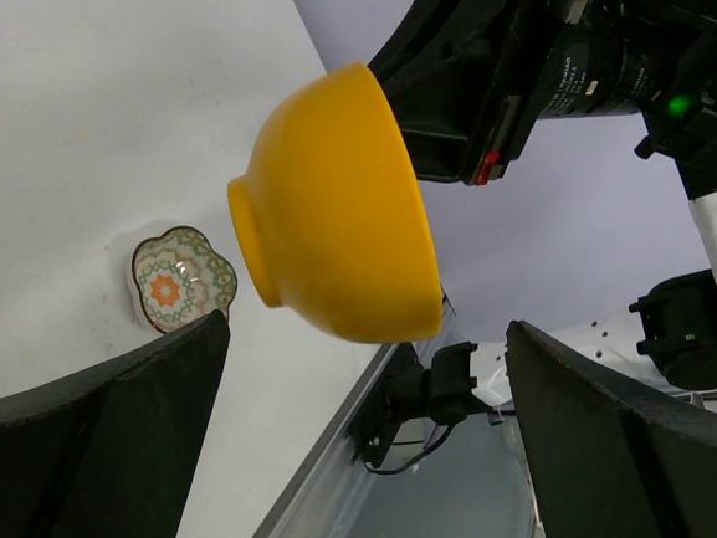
Input: Where's the scalloped patterned bowl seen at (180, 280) relative to the claw, left or right?
1) left
2) right
Output: 1
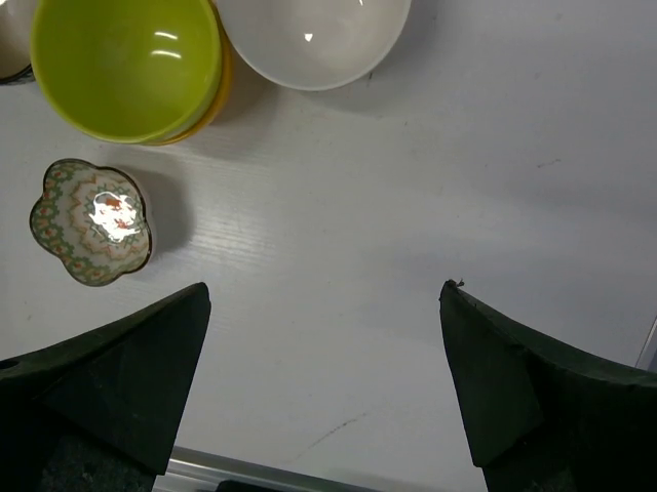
Input: Where's the green bowl seen at (128, 69) relative to the claw, left or right?
1) left
2) right
Output: 1
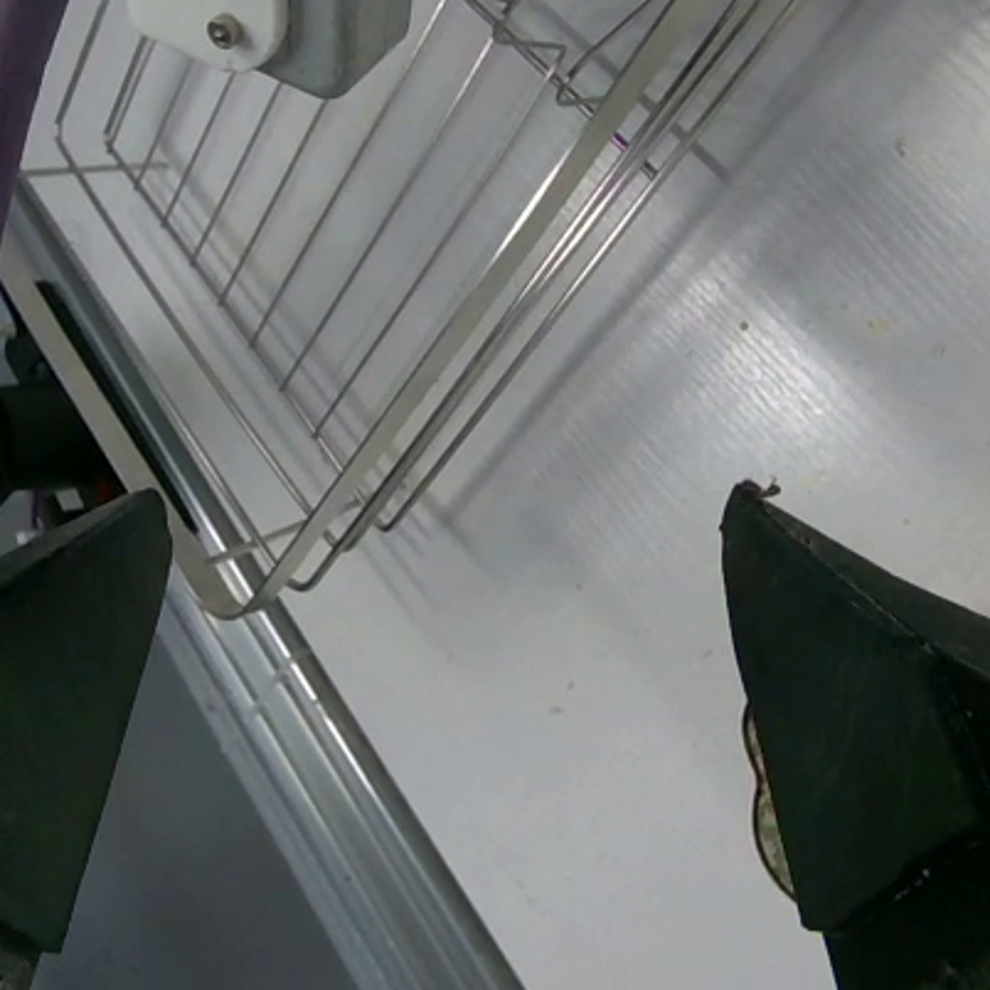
Input: Where's the dish rack seen at (382, 245) relative to the claw, left or right?
1) left
2) right
Output: 1
